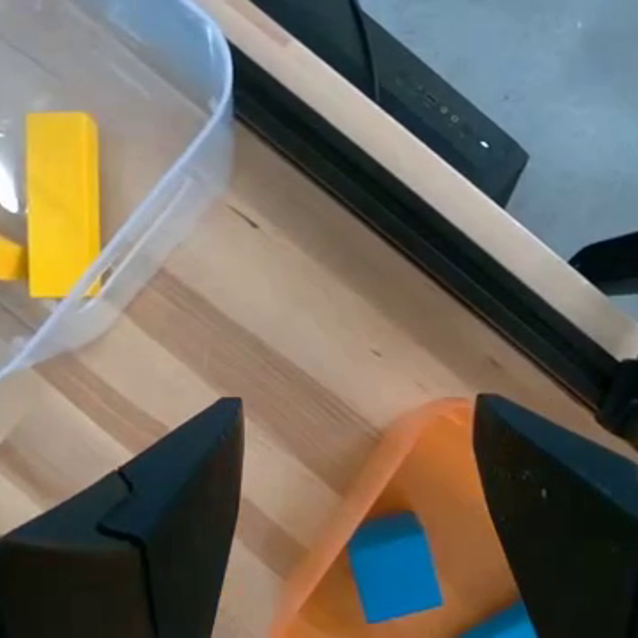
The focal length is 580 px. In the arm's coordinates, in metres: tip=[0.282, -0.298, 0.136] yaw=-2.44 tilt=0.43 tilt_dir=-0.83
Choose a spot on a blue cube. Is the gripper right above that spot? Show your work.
Blue cube: pixel (389, 548)
Spot straight below the gripper: (342, 385)
Error right in the picture: about 0.016 m
Error up in the picture: about -0.061 m
Picture right, in the arm's axes = (cos(yaw), sin(yaw)) = (cos(-2.44), sin(-2.44)) = (-0.764, -0.645)
Picture up, in the arm's axes = (-sin(yaw), cos(yaw)) = (0.645, -0.764)
Move = error right * picture right + error up * picture up = 0.016 * (-0.764, -0.645) + (-0.061) * (0.645, -0.764) = (-0.052, 0.036) m
New position = tip + move = (0.282, -0.298) + (-0.052, 0.036) = (0.230, -0.262) m
Length of the move = sqrt((-0.052)^2 + 0.036^2) = 0.063 m
Lined up (within 0.02 m)? 0.063 >= 0.02, so no
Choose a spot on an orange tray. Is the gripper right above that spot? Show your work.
Orange tray: pixel (419, 477)
Spot straight below the gripper: (342, 385)
Error right in the picture: about 0.034 m
Error up in the picture: about -0.040 m
Picture right, in the arm's axes = (cos(yaw), sin(yaw)) = (cos(-2.44), sin(-2.44)) = (-0.764, -0.645)
Picture up, in the arm's axes = (-sin(yaw), cos(yaw)) = (0.645, -0.764)
Move = error right * picture right + error up * picture up = 0.034 * (-0.764, -0.645) + (-0.040) * (0.645, -0.764) = (-0.052, 0.009) m
New position = tip + move = (0.282, -0.298) + (-0.052, 0.009) = (0.230, -0.289) m
Length of the move = sqrt((-0.052)^2 + 0.009^2) = 0.053 m
Lined up (within 0.02 m)? 0.053 >= 0.02, so no
